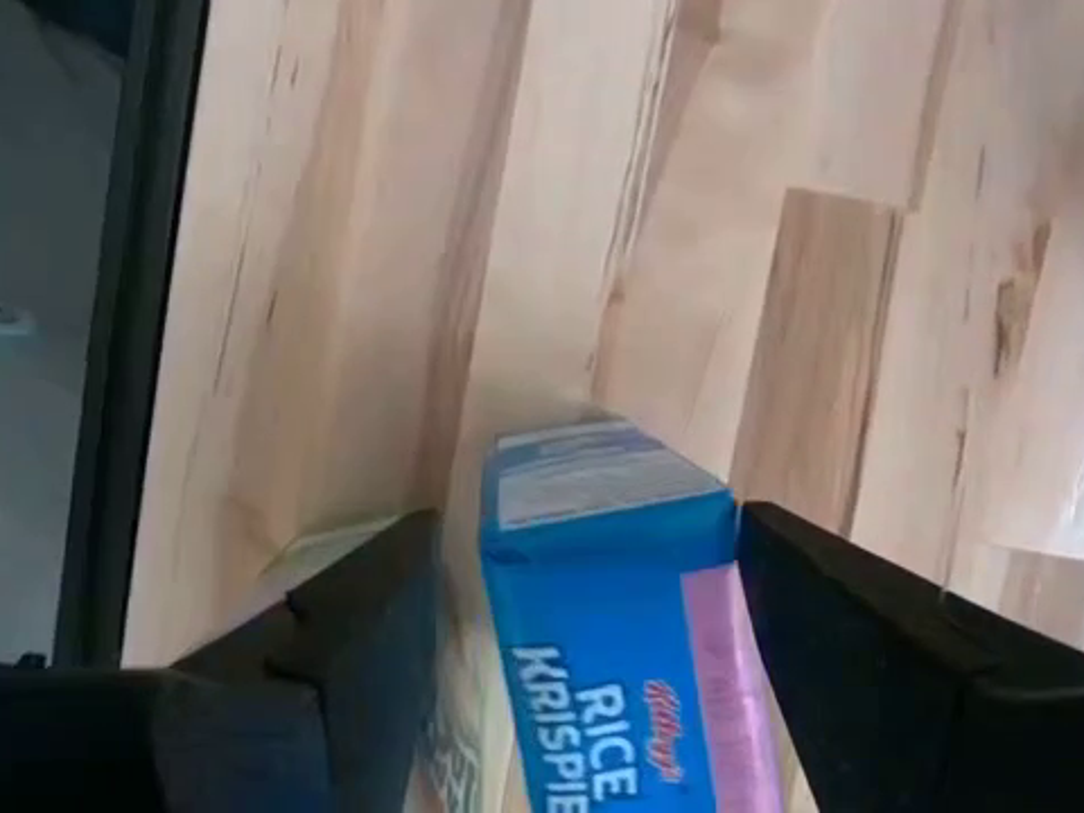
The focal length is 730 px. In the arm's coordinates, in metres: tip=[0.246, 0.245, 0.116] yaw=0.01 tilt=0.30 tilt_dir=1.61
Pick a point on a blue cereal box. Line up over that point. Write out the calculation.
Blue cereal box: at (604, 592)
Spot straight below the gripper: (603, 530)
Offset right in the picture ≈ 0.000 m
Offset up in the picture ≈ -0.009 m
Picture right, in the arm's axes = (cos(yaw), sin(yaw)) = (cos(0.01), sin(0.01)) = (1.000, 0.010)
Picture up, in the arm's axes = (-sin(yaw), cos(yaw)) = (-0.010, 1.000)
Move = offset right * picture right + offset up * picture up = 0.000 * (1.000, 0.010) + (-0.009) * (-0.010, 1.000) = (0.000, -0.009) m
Goal = tip + move = (0.246, 0.245) + (0.000, -0.009) = (0.246, 0.236) m
Length of the move = sqrt(0.000^2 + (-0.009)^2) = 0.009 m
Lined up before moving (within 0.02 m)? 0.009 < 0.02, so yes
